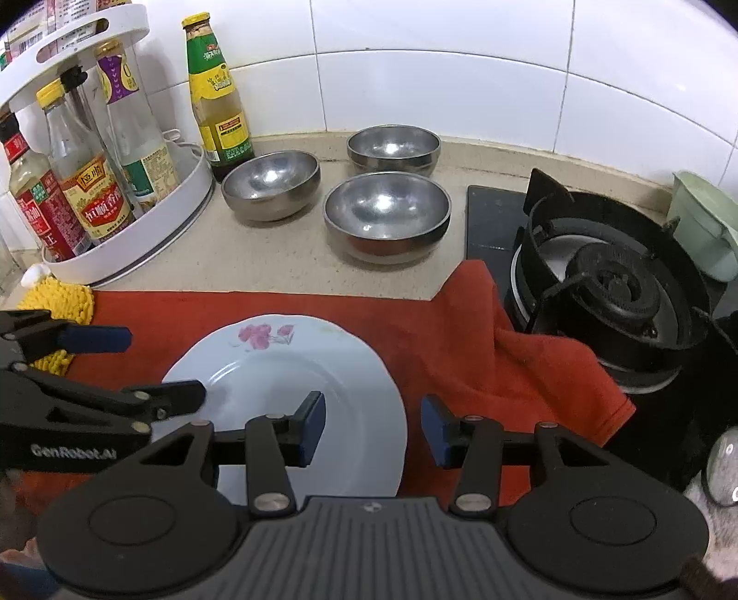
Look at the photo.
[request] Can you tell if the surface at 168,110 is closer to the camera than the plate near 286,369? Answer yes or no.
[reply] no
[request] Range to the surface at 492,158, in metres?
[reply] Close to 0.417 m.
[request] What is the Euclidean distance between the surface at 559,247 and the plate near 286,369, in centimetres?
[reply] It comes to 28.4 cm.
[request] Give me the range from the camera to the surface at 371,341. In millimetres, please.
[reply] 257 mm from the camera.
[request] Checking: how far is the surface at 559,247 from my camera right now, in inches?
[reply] Estimated at 12.2 in.
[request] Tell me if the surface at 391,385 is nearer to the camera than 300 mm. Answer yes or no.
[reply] yes
